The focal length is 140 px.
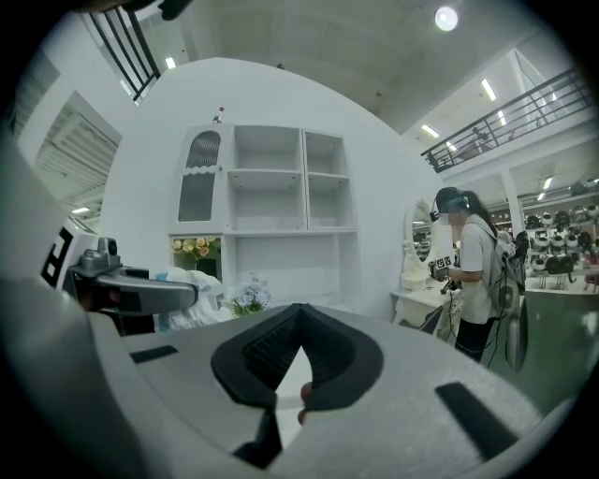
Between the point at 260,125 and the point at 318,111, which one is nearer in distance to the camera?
the point at 260,125

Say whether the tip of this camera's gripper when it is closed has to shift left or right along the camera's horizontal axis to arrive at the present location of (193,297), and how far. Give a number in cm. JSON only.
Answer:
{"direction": "left", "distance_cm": 10.9}

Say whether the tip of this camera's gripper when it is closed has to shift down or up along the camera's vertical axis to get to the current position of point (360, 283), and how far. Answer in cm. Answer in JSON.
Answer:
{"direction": "down", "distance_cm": 22.4}

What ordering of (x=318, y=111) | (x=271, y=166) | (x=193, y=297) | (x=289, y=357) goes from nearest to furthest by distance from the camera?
1. (x=289, y=357)
2. (x=193, y=297)
3. (x=271, y=166)
4. (x=318, y=111)

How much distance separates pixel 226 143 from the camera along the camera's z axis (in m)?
0.630

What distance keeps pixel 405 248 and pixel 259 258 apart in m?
1.265

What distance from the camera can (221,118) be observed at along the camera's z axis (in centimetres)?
69.4

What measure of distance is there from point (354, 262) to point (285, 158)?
2.793 feet

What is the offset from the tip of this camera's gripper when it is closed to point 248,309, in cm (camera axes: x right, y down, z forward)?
(-19.5, 22.8, 36.7)

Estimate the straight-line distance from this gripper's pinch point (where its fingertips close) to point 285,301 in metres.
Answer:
0.872

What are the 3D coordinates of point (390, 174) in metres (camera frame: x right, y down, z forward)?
(0.870, -0.592, 1.189)

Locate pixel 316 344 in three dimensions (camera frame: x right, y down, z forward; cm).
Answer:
(0.9, 7.1, 7.7)

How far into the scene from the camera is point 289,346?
8.1cm

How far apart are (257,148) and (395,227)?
1310mm

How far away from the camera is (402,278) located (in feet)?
3.573

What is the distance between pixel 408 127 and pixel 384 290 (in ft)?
16.996

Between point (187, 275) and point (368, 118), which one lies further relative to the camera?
point (368, 118)

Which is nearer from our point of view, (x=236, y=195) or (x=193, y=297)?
(x=193, y=297)

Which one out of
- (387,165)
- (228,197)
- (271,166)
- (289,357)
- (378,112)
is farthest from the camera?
(378,112)

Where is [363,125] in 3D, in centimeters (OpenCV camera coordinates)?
(64.2, -113.9, 118.5)

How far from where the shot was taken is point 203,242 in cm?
55.6

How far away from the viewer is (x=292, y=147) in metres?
0.904

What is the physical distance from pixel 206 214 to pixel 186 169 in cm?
28.2

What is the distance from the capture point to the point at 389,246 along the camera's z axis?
3.637 ft

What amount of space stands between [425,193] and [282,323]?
201.5cm

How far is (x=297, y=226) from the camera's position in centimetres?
88.9

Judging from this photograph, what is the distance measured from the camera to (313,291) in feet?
3.037
